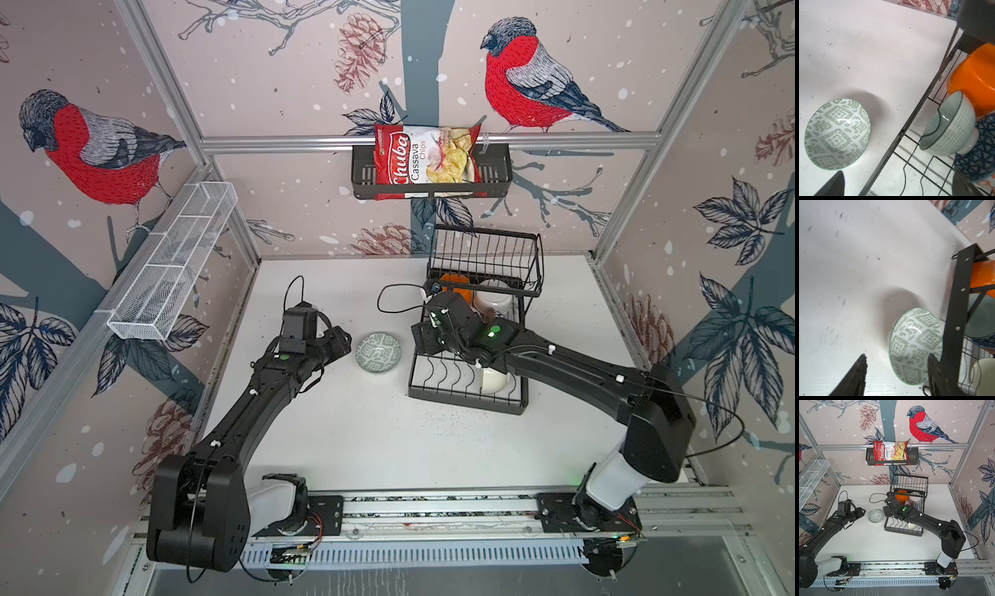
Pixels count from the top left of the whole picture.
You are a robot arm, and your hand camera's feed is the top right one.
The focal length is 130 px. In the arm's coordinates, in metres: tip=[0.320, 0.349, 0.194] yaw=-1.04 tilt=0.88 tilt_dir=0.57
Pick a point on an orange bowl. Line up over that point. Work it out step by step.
Orange bowl: at (986, 77)
Spot straight below the gripper: (901, 167)
Error right in the image ~ 0.138 m
Error up in the image ~ 0.125 m
Image right, in the arm's axes = (cos(yaw), sin(yaw)) = (cos(-1.04), sin(-1.04)) = (0.506, -0.862)
Image up, in the arm's axes = (-sin(yaw), cos(yaw)) = (0.862, 0.506)
Move = error right * image right + error up * image up = 0.138 * (0.506, -0.862) + 0.125 * (0.862, 0.506) = (0.178, -0.056) m
Goal = tip + move = (0.320, 0.349) + (0.178, -0.056) = (0.498, 0.293) m
Distance to move = sqrt(0.178**2 + (-0.056)**2) = 0.187 m
Lined up before the move (within 0.02 m)? 0.187 >= 0.02, so no
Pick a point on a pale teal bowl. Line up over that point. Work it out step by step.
Pale teal bowl: at (948, 128)
Spot straight below the gripper: (901, 167)
Error right in the image ~ 0.062 m
Error up in the image ~ 0.047 m
Image right, in the arm's axes = (cos(yaw), sin(yaw)) = (cos(-1.04), sin(-1.04)) = (0.506, -0.862)
Image up, in the arm's axes = (-sin(yaw), cos(yaw)) = (0.862, 0.506)
Move = error right * image right + error up * image up = 0.062 * (0.506, -0.862) + 0.047 * (0.862, 0.506) = (0.072, -0.030) m
Goal = tip + move = (0.320, 0.349) + (0.072, -0.030) = (0.392, 0.319) m
Distance to move = sqrt(0.072**2 + (-0.030)**2) = 0.078 m
Lined up before the move (within 0.02 m)? 0.078 >= 0.02, so no
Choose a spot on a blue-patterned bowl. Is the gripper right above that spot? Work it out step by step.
Blue-patterned bowl: at (988, 147)
Spot straight below the gripper: (901, 167)
Error right in the image ~ 0.133 m
Error up in the image ~ 0.029 m
Image right, in the arm's axes = (cos(yaw), sin(yaw)) = (cos(-1.04), sin(-1.04)) = (0.506, -0.862)
Image up, in the arm's axes = (-sin(yaw), cos(yaw)) = (0.862, 0.506)
Move = error right * image right + error up * image up = 0.133 * (0.506, -0.862) + 0.029 * (0.862, 0.506) = (0.092, -0.100) m
Goal = tip + move = (0.320, 0.349) + (0.092, -0.100) = (0.412, 0.249) m
Distance to move = sqrt(0.092**2 + (-0.100)**2) = 0.136 m
Lined up (within 0.02 m)? 0.136 >= 0.02, so no
